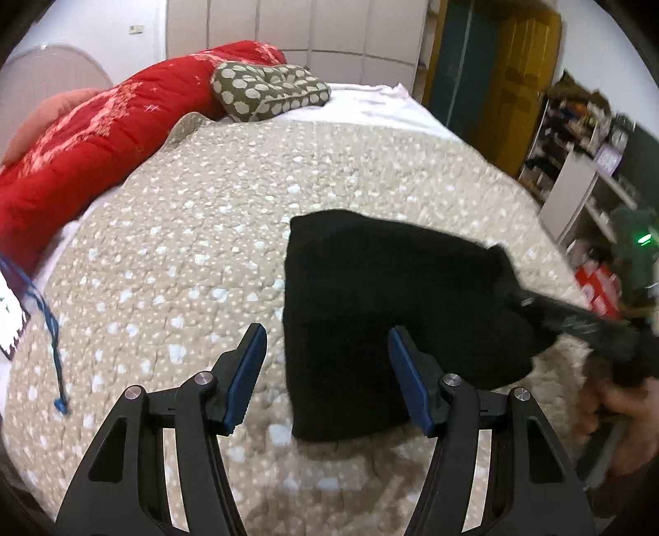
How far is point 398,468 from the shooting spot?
12.3 cm

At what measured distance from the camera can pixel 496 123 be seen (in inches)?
81.42

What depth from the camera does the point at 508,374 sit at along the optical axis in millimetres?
147

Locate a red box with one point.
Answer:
(599, 288)

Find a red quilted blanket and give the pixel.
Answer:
[82, 149]

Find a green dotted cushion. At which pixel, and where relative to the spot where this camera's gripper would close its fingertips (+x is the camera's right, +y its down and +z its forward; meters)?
[268,88], offset (-0.150, -0.502, 0.393)

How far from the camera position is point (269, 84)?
1.812ft

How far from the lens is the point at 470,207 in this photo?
1.119 ft

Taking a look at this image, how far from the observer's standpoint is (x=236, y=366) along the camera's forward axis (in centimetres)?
8.3

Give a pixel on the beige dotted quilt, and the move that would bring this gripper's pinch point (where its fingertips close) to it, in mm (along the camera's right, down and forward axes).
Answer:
(185,247), offset (-148, -58, 107)

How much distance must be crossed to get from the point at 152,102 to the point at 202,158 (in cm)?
23.1

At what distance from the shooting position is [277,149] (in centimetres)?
40.5

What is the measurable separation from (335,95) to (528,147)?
211.0 centimetres

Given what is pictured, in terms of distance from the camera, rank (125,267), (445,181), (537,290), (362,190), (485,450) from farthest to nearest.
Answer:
1. (445,181)
2. (362,190)
3. (537,290)
4. (125,267)
5. (485,450)

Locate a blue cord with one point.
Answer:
(55,342)

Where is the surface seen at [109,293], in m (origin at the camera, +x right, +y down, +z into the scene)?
(-0.224, 0.025, 0.191)

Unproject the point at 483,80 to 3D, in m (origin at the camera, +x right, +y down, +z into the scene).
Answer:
(1.959, -2.353, 2.023)

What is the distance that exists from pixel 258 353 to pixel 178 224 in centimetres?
23.5

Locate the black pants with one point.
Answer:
[370, 305]

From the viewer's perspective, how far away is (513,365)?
14.8 centimetres

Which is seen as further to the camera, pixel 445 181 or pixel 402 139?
pixel 402 139

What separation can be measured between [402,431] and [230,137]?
0.553 metres

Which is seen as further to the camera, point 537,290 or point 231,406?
point 537,290
